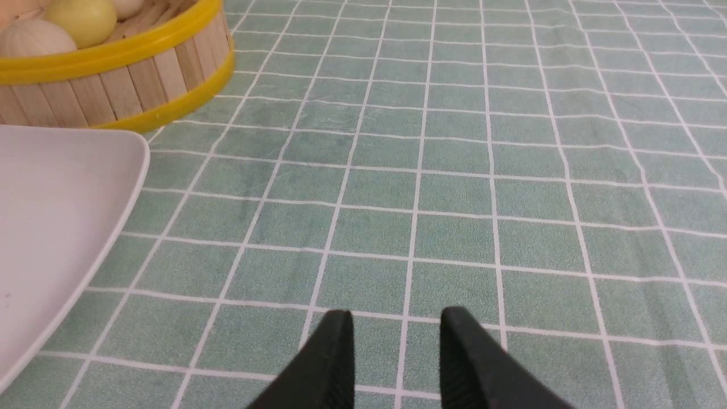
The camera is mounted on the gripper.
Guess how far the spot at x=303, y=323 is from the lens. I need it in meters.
0.254
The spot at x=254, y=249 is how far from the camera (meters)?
0.291
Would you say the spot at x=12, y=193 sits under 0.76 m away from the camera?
Yep
